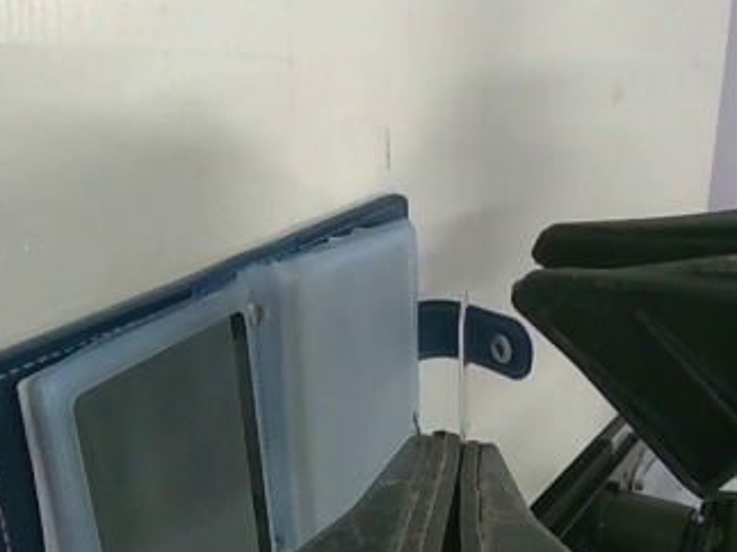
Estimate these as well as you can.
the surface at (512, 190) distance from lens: 370 mm
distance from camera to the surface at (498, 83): 344 mm
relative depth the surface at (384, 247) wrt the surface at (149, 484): 61 mm
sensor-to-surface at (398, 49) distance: 281 mm
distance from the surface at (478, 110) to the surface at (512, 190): 49 mm
